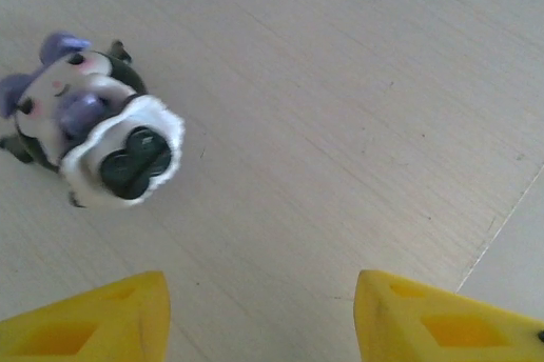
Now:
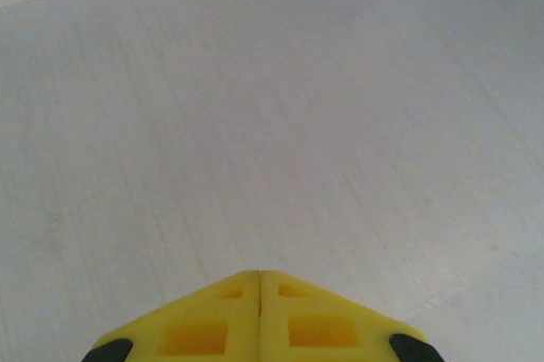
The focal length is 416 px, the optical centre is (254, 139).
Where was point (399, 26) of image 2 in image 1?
out of view
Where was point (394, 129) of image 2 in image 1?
[350, 67]
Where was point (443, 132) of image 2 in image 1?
[406, 47]
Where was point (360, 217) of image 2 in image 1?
[353, 188]
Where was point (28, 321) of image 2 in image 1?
out of view
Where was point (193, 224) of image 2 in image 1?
hidden
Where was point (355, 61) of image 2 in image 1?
[274, 7]
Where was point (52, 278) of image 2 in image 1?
out of view
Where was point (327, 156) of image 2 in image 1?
[285, 131]
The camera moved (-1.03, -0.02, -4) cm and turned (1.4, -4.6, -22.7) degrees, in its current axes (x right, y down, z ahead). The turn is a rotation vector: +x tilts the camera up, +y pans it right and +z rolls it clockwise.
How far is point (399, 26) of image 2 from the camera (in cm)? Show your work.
In image 1: out of view, so can't triangulate
Depth by eye ≈ 20.9 cm
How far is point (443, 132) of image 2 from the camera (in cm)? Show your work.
In image 1: (406, 47)
Lens distortion: small
Corrected for the turn = (406, 47) rotated by (-1.4, 4.6, 22.7) degrees = (467, 129)
Disparity in x = 467 − 443 = 24 px
Pixels from centre = 467 − 254 = 213 px
Depth = (focal length × move right − pixels from centre × move ahead) / disparity = (416 × (-1.03) − 213 × (-4)) / 24 = (-428.48 − (-852)) / 24 = 423.52 / 24 = 17.6 cm
